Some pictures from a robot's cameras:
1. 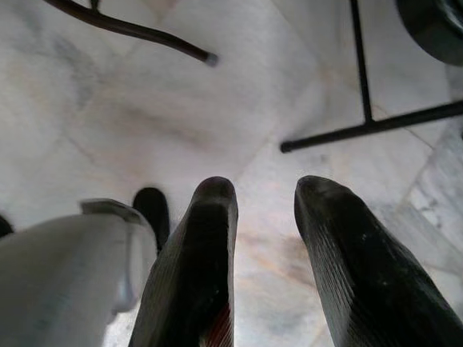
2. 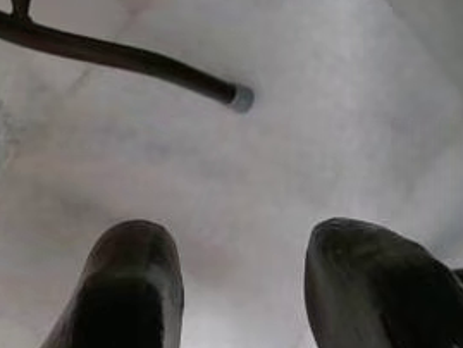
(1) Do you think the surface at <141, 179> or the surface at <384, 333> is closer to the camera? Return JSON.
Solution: {"estimate": "surface at <384, 333>"}
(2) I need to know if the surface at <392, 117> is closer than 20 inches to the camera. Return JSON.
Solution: {"estimate": false}
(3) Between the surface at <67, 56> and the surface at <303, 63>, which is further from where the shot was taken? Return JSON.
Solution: {"estimate": "surface at <303, 63>"}
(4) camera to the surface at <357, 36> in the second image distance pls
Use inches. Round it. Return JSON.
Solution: {"estimate_in": 29}
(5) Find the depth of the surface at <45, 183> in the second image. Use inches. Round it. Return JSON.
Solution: {"estimate_in": 26}
